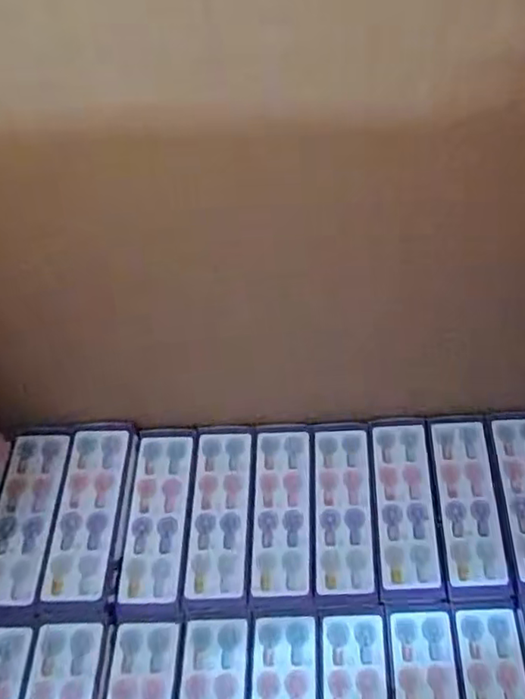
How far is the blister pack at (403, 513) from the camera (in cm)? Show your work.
Edge pixels: (399, 424), (413, 603)
Real size ≈ 13.4 cm
Size in the image = √((413 − 399)² + (603 − 424)²) = 180 px
Focal length ≈ 600 px
Distance from the camera = focal length × real size ÷ size in the image = 600 × 13.4 ÷ 180 = 44.7 cm
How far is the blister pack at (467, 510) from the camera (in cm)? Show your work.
Edge pixels: (460, 421), (482, 601)
Real size ≈ 13.4 cm
Size in the image = √((482 − 460)² + (601 − 421)²) = 181 px
Distance from the camera = focal length × real size ÷ size in the image = 600 × 13.4 ÷ 181 = 44.4 cm
